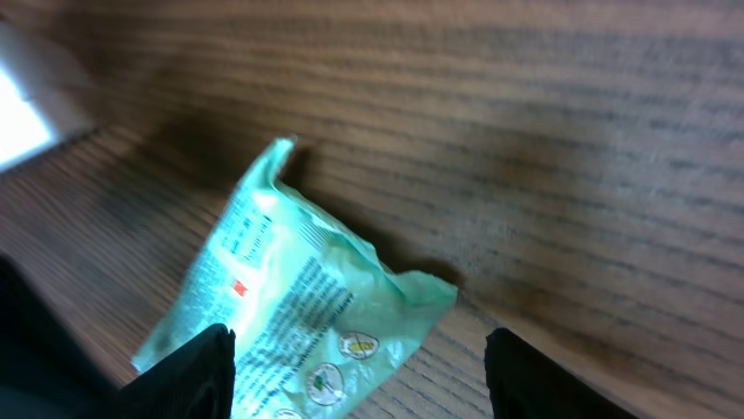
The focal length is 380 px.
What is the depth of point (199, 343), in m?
0.080
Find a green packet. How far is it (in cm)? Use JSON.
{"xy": [331, 319], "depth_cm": 11.3}
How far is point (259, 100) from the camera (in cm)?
14.8
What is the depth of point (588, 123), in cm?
10.4
